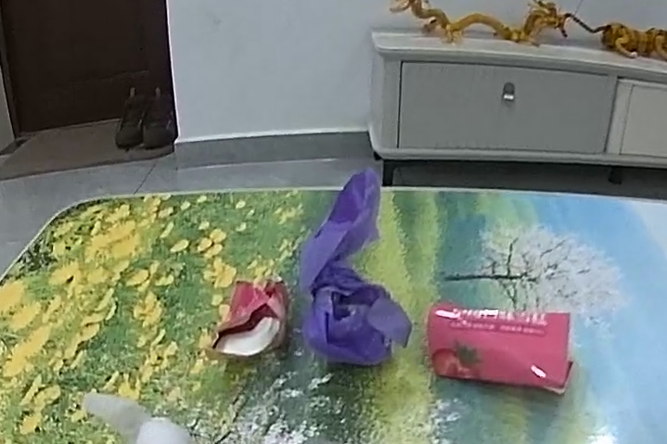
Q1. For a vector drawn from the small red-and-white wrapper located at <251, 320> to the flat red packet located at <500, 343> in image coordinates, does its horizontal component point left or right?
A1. right

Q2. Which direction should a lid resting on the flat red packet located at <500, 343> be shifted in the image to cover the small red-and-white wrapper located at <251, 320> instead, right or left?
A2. left

